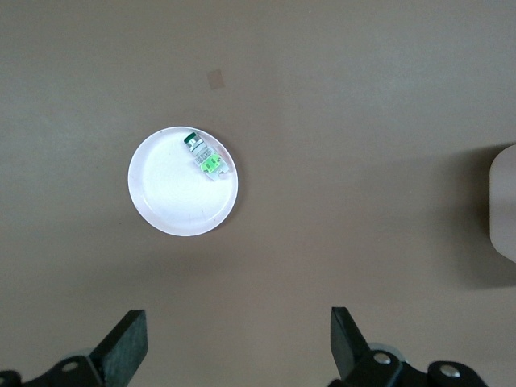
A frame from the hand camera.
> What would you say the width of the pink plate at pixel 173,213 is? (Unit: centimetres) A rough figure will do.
about 19 centimetres
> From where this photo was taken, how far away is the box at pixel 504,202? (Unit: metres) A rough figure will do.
about 0.49 metres
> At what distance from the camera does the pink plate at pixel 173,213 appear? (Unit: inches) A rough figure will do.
about 22 inches
